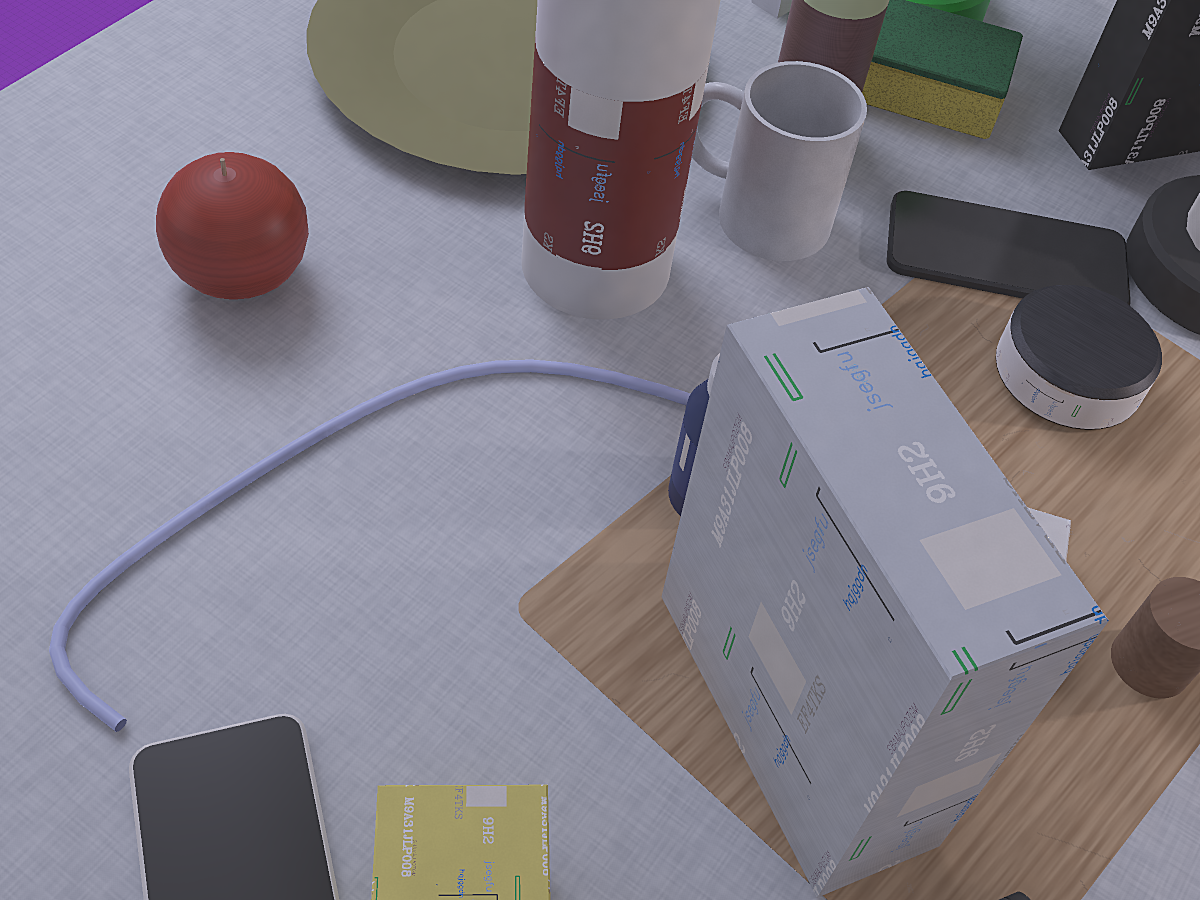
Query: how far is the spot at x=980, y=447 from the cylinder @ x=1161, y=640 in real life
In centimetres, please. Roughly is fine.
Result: Approximately 21 cm
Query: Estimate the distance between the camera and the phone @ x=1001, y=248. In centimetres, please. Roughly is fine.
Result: Approximately 85 cm
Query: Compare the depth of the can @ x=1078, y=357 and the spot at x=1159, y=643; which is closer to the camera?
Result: The spot at x=1159, y=643
